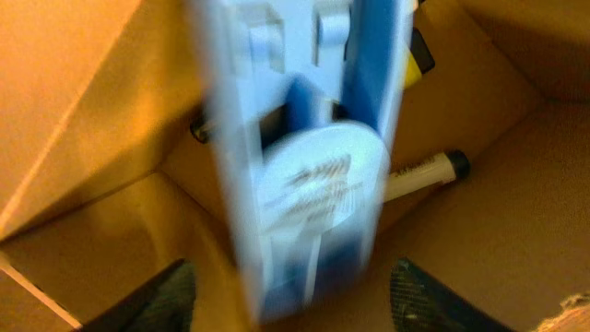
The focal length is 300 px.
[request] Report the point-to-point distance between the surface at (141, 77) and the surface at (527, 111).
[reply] Straight line: 18.2 cm.
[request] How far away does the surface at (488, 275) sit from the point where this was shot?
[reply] Around 10.5 cm.
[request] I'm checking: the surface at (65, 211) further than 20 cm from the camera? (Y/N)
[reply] N
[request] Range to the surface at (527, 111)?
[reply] 15.5 cm.
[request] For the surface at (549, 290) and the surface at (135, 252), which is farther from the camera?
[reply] The surface at (135, 252) is deeper.
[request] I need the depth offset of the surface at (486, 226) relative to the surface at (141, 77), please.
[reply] Close to 2.4 cm.
